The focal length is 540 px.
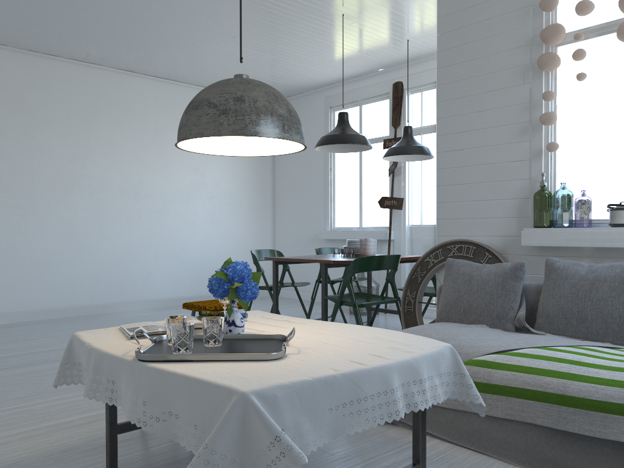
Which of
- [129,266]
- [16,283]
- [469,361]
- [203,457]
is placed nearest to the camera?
[203,457]

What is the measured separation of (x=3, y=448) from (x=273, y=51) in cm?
589

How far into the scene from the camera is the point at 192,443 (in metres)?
1.83

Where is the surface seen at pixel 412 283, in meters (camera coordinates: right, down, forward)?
(0.91, 0.36, 4.90)

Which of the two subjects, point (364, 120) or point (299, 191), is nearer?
point (364, 120)

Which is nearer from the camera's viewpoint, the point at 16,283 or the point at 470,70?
the point at 470,70

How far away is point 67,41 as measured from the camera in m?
6.99

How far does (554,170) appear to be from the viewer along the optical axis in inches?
162

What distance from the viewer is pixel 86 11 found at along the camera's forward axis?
605 centimetres

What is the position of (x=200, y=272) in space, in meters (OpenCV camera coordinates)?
(-1.89, 0.49, 9.19)

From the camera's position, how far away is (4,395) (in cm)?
399

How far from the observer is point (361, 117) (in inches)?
341

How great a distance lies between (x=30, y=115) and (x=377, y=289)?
5.38m

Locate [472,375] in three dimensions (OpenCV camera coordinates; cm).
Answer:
(88, 72, 297)

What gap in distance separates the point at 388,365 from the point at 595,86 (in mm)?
3022

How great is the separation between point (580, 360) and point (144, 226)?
23.1 feet

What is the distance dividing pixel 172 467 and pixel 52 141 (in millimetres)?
6172

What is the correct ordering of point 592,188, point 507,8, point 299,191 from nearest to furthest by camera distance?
point 592,188, point 507,8, point 299,191

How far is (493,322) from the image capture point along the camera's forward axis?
366cm

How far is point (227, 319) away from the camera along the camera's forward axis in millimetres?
2433

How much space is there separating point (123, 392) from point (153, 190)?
6860mm

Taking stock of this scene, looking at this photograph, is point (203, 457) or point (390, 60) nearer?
point (203, 457)

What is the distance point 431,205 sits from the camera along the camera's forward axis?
772 cm
